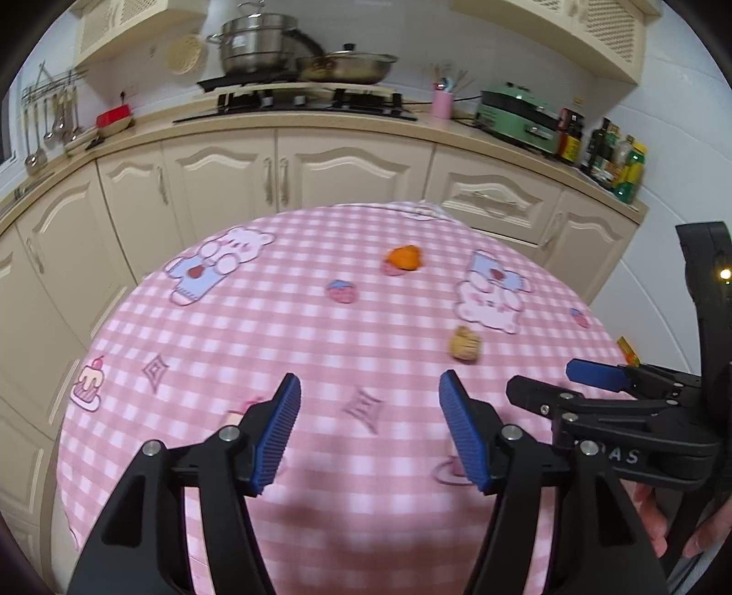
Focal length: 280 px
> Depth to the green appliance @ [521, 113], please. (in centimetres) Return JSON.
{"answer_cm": 60.1}
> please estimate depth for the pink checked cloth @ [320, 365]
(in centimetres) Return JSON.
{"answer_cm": 19.5}
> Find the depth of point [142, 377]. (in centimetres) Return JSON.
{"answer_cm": 16.0}
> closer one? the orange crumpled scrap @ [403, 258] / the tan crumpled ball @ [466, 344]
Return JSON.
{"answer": "tan crumpled ball"}
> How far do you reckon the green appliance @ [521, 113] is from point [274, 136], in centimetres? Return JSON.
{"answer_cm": 71.0}
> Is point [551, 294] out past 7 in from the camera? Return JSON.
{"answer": true}
